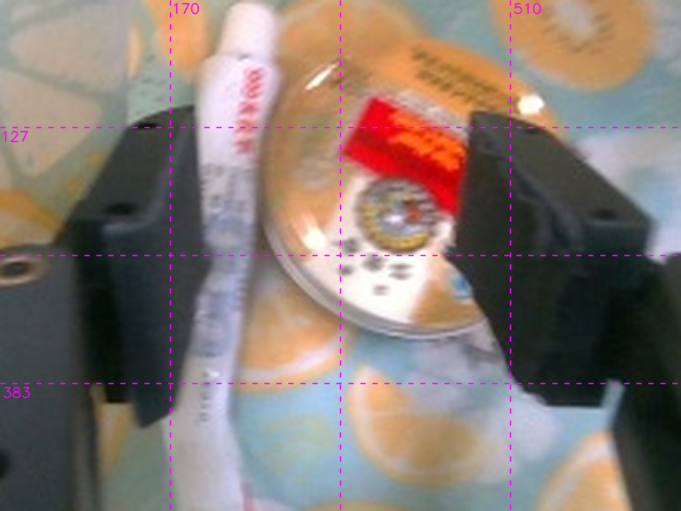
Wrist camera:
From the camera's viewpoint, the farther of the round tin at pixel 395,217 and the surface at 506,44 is the surface at 506,44.
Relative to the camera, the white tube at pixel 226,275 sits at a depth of 14 centimeters.
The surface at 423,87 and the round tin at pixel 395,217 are 3 centimeters apart.
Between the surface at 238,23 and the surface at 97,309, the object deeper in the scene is the surface at 238,23.
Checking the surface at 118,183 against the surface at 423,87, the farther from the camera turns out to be the surface at 423,87.
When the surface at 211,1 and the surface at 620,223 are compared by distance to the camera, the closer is the surface at 620,223.
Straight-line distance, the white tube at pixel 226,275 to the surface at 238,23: 7 centimeters.
